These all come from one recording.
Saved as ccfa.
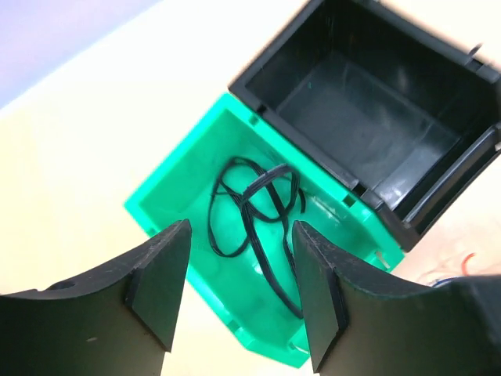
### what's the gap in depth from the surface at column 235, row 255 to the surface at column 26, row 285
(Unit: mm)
approximately 58 millimeters

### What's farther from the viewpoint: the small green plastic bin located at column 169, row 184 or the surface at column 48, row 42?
the surface at column 48, row 42

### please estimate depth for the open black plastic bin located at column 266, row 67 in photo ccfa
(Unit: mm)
approximately 233 millimeters

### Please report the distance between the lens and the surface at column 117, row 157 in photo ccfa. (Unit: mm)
approximately 340 millimeters

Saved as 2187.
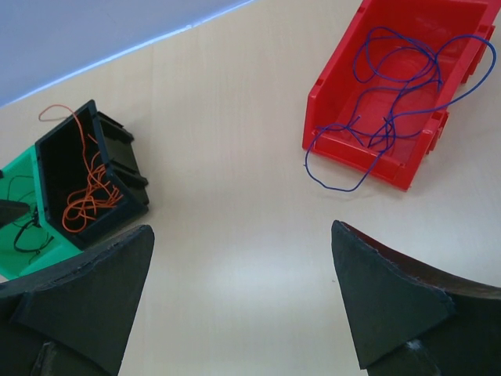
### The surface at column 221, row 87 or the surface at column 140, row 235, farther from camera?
the surface at column 221, row 87

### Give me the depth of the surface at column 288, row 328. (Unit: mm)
approximately 335 millimeters

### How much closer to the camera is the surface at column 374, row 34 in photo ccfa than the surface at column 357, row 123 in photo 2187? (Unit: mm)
132 millimeters

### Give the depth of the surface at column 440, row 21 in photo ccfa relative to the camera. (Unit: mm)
approximately 281 millimeters

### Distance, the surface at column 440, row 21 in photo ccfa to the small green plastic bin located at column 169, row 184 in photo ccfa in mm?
approximately 288 millimeters

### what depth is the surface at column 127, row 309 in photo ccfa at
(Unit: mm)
approximately 77 millimeters

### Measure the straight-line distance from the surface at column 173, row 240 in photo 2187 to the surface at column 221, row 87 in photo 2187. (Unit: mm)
approximately 236 millimeters

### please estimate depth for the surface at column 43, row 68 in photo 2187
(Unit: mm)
approximately 592 millimeters

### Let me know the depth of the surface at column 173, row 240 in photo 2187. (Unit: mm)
approximately 422 millimeters

